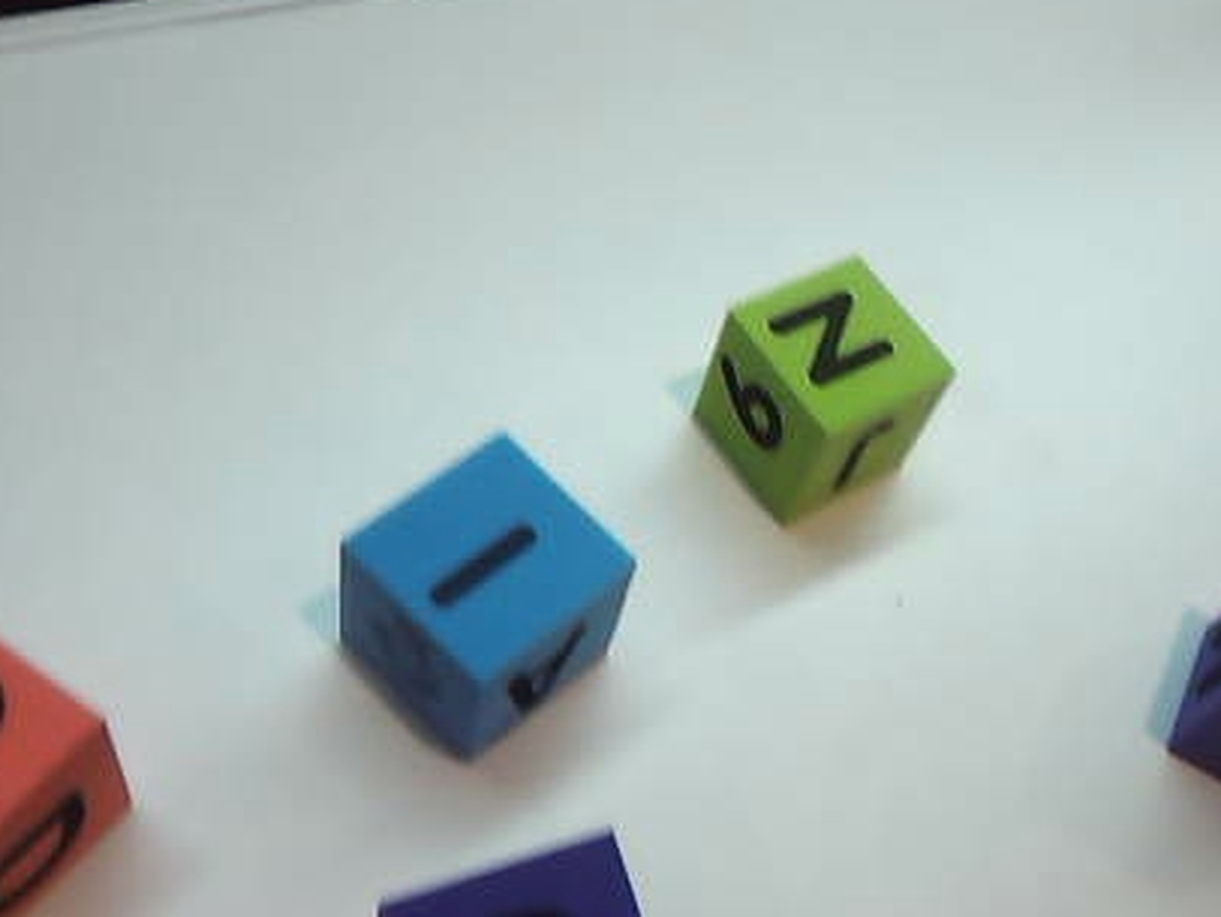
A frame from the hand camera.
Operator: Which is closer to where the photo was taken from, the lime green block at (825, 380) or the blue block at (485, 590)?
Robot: The blue block, it seems.
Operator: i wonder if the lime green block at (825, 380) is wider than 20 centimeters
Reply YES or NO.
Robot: NO
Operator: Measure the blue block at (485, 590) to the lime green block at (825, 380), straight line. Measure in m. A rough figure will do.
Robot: It's about 0.12 meters.
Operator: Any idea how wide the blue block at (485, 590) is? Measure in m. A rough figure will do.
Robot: It's about 0.07 meters across.
